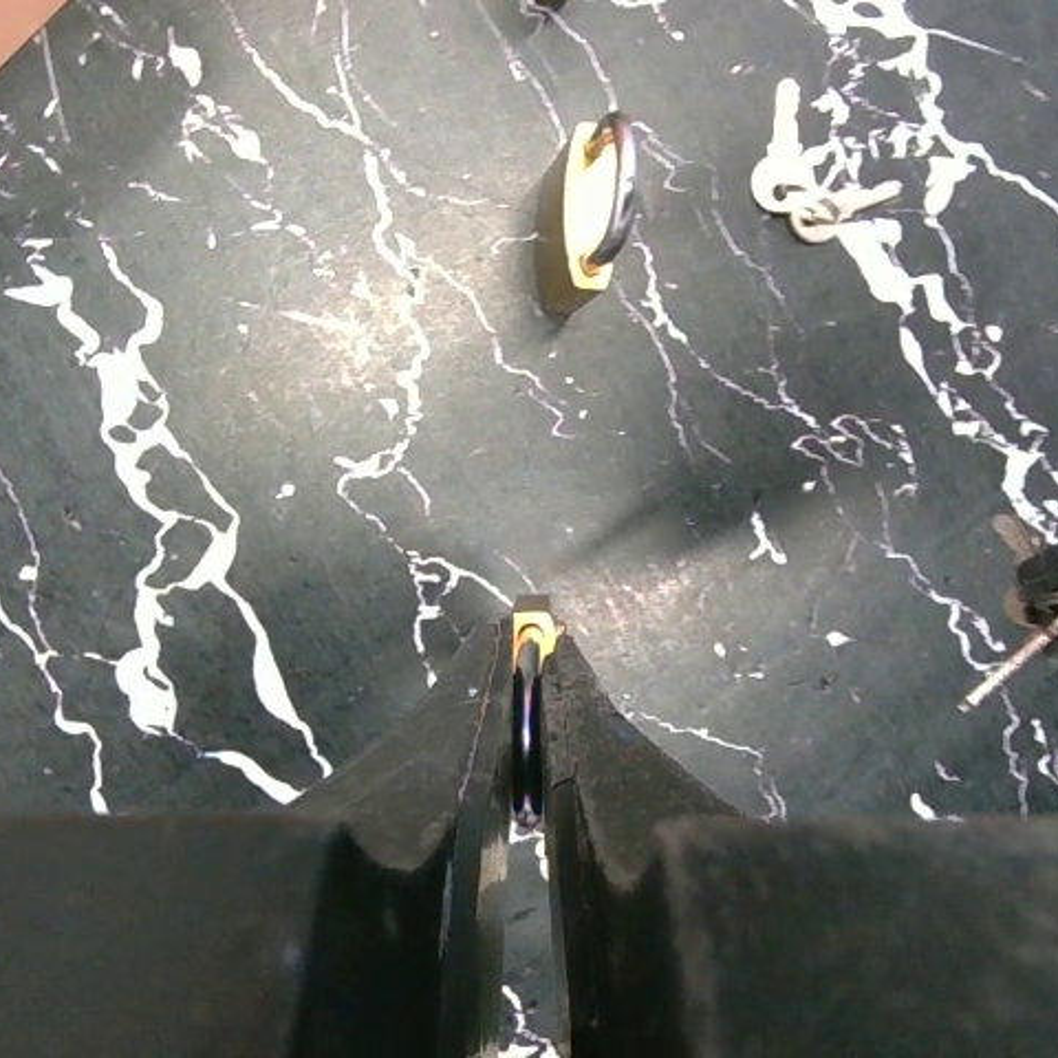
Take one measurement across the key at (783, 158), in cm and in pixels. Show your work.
Real size ≈ 3.5 cm
Edges: (783, 80), (783, 212)
Size in the image = 212 - 80 = 132 px
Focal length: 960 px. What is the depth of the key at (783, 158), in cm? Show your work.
Depth = focal length · real size / size in the image = 960 · 3.5 / 132 = 25.5 cm
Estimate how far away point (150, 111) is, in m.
0.219
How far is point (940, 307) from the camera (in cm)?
26.5
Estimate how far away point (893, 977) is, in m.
0.030
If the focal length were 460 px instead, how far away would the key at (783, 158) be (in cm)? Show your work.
Depth = focal length · real size / size in the image = 460 · 3.5 / 132 = 12.2 cm
